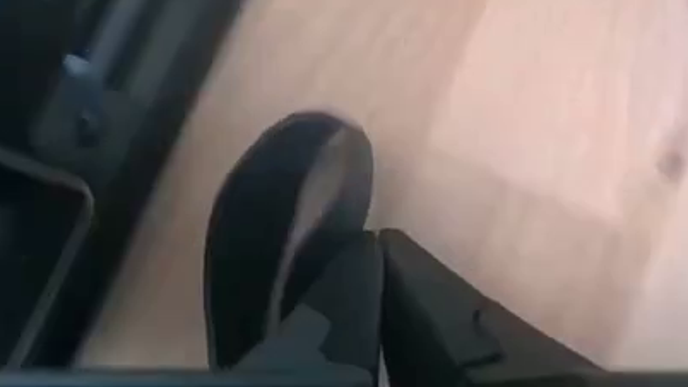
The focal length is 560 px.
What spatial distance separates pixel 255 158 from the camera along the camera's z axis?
0.107 meters

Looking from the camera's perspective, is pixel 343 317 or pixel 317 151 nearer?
pixel 343 317

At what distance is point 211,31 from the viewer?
11.4 cm

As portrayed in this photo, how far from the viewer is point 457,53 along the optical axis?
0.112m

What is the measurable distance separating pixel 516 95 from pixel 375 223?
3.7cm

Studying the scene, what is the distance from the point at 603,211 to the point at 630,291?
15 millimetres

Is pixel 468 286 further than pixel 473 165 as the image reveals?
No

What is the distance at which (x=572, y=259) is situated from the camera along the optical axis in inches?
4.11

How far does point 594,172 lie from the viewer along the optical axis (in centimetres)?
10.6

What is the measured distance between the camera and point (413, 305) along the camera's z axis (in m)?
0.080

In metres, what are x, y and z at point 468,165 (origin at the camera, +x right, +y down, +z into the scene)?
(0.024, -0.006, 0.108)

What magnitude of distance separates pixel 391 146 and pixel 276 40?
33 millimetres

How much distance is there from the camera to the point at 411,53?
0.112m

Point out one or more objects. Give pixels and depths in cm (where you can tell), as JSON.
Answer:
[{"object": "black rubber band", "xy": [288, 197]}, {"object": "black frame rail", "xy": [172, 77], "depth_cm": 11.2}]

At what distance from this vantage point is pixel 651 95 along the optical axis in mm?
107

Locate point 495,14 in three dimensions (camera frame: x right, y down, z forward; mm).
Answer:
(30, -36, 112)
